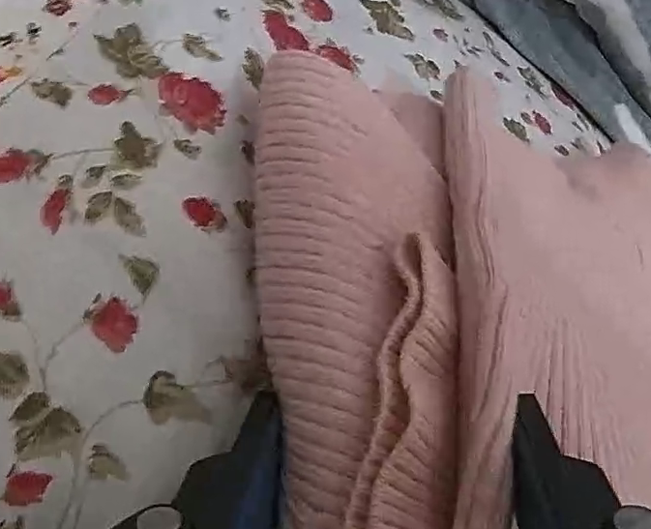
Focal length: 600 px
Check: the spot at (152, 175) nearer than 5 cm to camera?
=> No
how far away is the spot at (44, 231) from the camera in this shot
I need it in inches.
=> 4.1 in
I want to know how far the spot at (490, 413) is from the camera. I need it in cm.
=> 10.6 cm
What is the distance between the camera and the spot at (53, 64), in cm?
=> 12.2 cm
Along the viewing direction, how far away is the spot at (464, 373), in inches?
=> 4.3 in
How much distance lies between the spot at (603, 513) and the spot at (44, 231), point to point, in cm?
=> 10.7 cm
